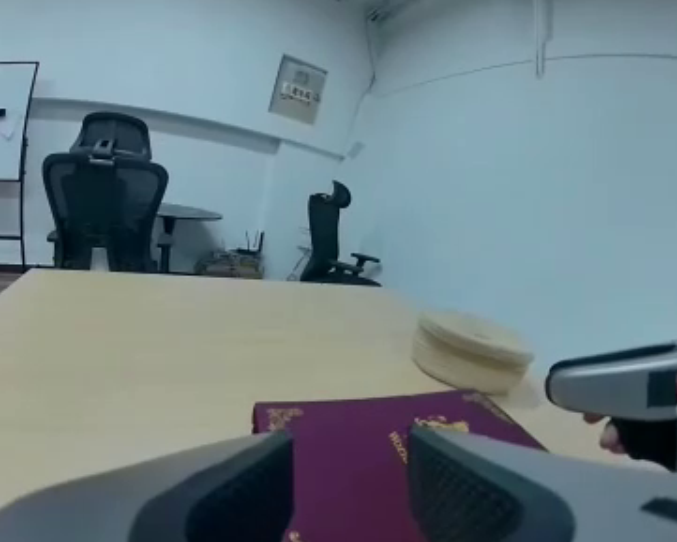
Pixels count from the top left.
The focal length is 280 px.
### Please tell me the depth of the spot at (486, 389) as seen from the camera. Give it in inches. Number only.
16

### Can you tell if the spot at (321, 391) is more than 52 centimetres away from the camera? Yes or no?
No

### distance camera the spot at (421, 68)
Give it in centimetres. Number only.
202

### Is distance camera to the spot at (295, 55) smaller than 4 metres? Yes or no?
Yes

